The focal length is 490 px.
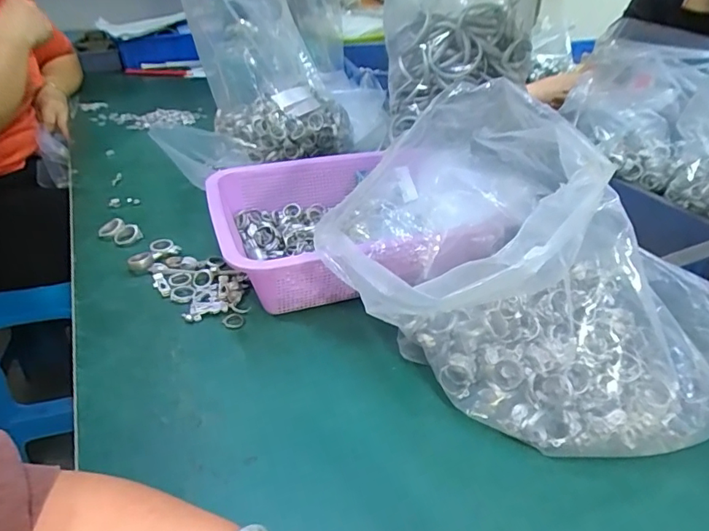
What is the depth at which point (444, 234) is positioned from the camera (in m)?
0.44

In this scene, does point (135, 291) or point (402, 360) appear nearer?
point (402, 360)

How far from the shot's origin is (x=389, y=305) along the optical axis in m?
0.35

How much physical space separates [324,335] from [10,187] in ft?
2.39

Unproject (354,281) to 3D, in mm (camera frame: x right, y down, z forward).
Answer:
(0, 12, 357)

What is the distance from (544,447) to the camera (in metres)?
0.35

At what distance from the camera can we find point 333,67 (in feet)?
3.55

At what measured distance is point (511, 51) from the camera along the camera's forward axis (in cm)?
63.8

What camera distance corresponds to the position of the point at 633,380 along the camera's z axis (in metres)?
0.36

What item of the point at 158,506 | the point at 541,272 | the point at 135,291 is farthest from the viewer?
the point at 135,291

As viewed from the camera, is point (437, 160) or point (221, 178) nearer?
point (221, 178)

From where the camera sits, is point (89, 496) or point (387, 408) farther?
point (387, 408)

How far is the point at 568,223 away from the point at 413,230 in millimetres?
165

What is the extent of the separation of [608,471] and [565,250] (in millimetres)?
168

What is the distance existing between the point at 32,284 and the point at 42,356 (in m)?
0.33

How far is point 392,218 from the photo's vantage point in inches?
16.92

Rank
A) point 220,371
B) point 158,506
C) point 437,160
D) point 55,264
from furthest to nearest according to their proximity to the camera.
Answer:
point 55,264, point 437,160, point 220,371, point 158,506

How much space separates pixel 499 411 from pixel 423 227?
167 mm

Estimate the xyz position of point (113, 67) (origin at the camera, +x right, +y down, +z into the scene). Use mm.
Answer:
(-569, -469, 1165)

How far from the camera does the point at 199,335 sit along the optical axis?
0.45m

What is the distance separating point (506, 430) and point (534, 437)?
2.1cm

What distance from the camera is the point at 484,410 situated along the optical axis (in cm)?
36.7

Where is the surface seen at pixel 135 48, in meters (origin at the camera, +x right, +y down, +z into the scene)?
(-0.479, -0.476, 1.079)
